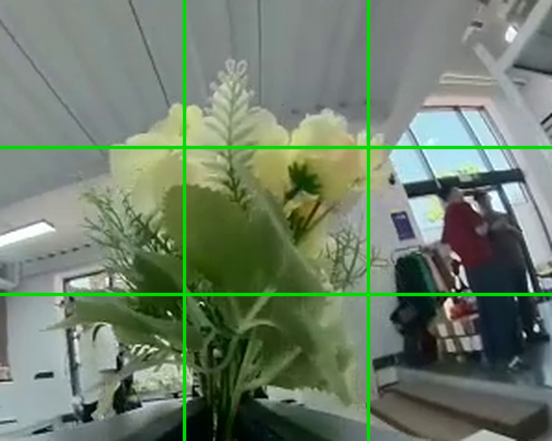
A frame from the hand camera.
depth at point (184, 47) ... 1.64 m
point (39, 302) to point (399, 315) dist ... 5.31 m
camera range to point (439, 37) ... 1.76 m
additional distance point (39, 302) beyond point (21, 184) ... 1.25 m
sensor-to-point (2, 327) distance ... 3.01 m
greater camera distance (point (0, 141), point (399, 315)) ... point (399, 315)
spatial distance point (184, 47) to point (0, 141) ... 1.64 m
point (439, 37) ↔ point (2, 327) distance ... 6.44 m
